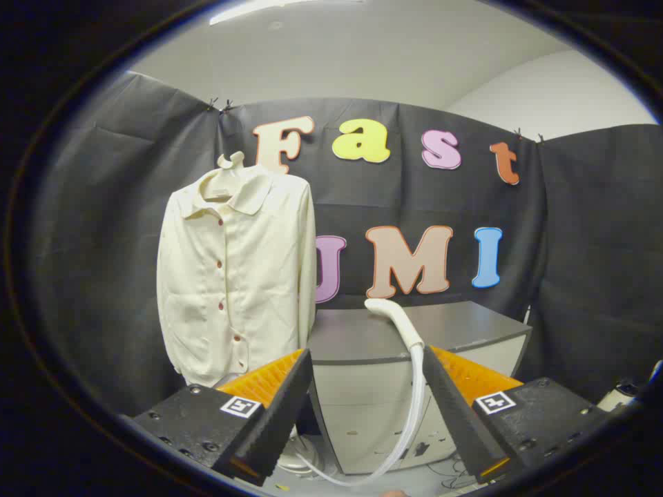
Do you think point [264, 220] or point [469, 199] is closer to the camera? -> point [264, 220]
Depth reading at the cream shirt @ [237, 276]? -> approximately 43.2 centimetres
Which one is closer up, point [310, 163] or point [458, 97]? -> point [310, 163]
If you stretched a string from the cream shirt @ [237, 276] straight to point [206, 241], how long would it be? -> approximately 11.8 centimetres
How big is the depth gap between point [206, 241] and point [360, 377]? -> approximately 10.3 centimetres
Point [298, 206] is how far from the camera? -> approximately 46.8 centimetres
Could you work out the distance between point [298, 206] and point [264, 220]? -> approximately 8.1 centimetres
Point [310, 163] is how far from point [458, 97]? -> approximately 166.3 centimetres
